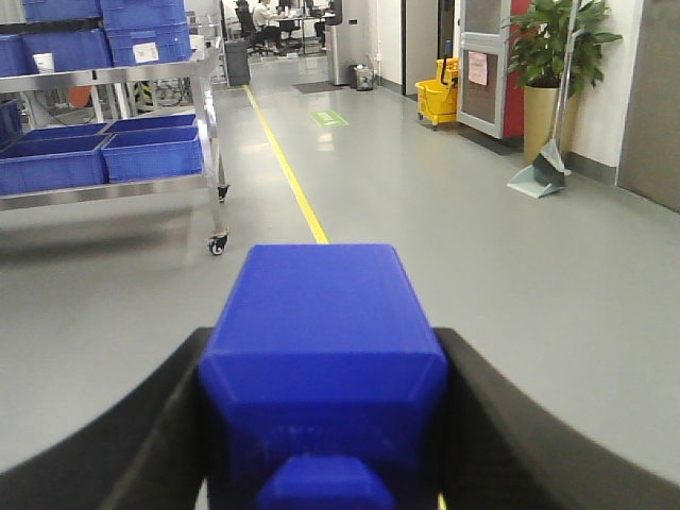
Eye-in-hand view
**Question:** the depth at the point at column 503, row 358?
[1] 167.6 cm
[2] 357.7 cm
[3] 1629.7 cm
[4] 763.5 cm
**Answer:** 1

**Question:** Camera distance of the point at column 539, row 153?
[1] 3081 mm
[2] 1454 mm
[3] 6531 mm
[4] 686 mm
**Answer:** 1

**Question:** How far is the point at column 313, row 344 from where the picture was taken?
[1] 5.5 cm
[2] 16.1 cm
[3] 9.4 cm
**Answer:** 3

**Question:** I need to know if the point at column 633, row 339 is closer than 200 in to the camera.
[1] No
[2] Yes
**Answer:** 2

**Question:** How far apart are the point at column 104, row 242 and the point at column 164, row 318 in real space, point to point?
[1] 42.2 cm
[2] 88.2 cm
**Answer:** 2

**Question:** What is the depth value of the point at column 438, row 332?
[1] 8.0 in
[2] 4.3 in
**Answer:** 2

